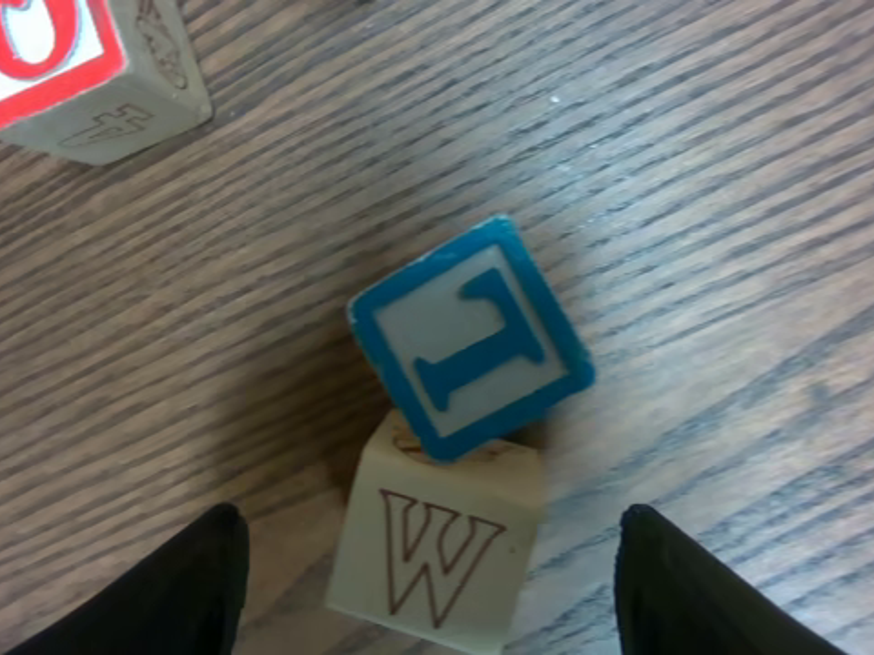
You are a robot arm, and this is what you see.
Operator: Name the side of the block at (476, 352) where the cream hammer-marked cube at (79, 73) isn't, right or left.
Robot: right
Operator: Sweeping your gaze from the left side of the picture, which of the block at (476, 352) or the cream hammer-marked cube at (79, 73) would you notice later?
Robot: the block
